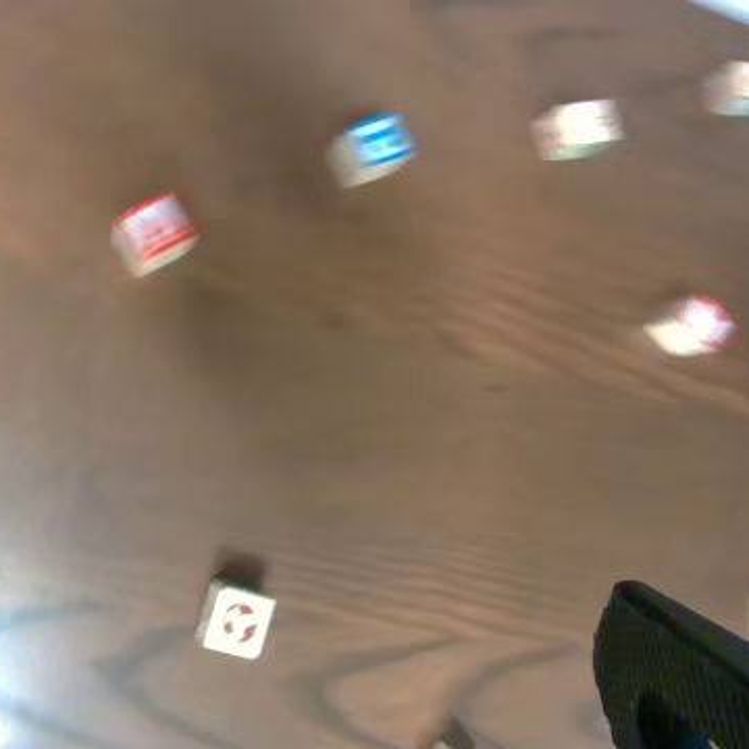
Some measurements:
The gap between the jaw tips and the cube at <155, 236> is about 30.6 cm.
The side of the gripper that the soccer-ball block at <238, 610> is on is the left.
